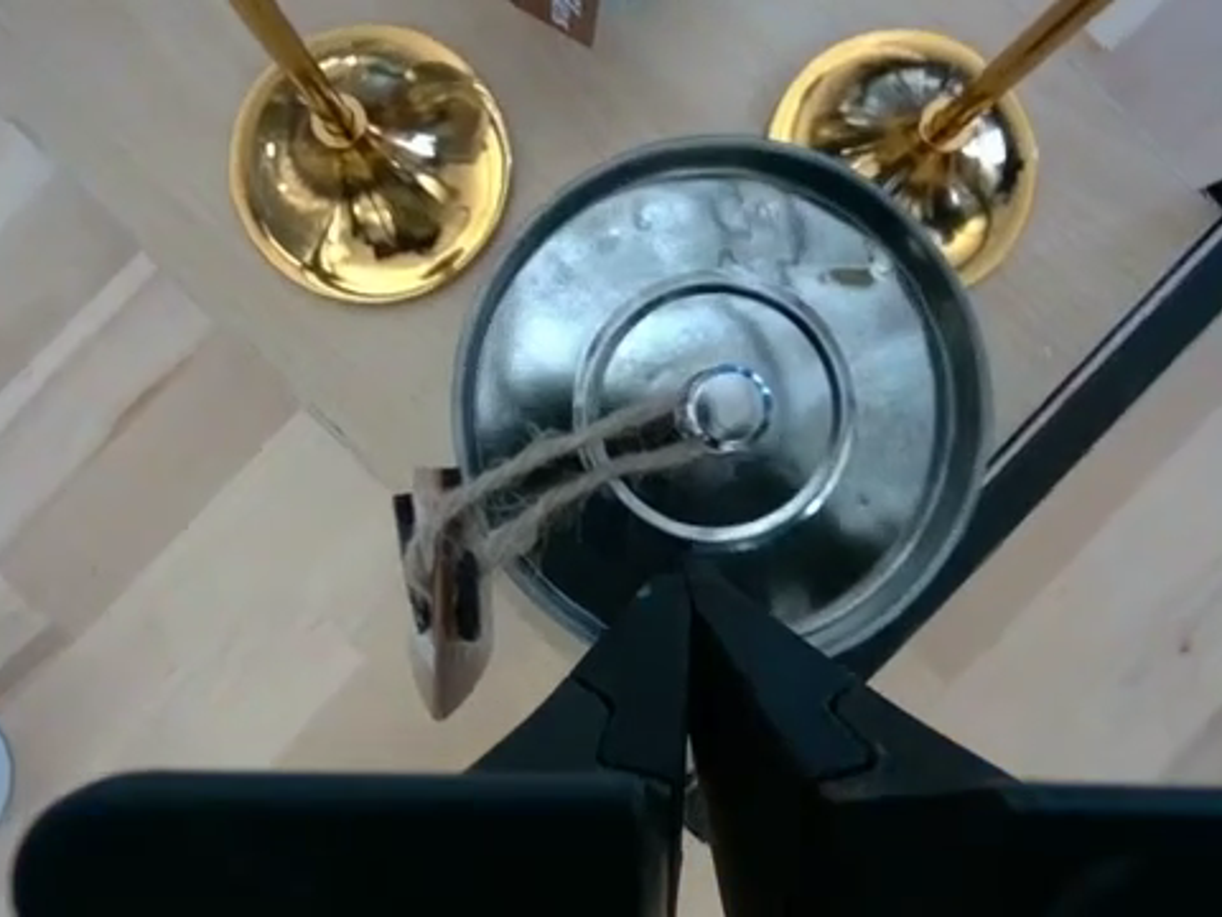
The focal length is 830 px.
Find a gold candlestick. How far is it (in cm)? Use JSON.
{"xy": [372, 143], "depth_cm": 18.3}
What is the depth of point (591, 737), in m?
0.063
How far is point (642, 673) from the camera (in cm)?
7.5
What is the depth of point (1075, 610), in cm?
35.8
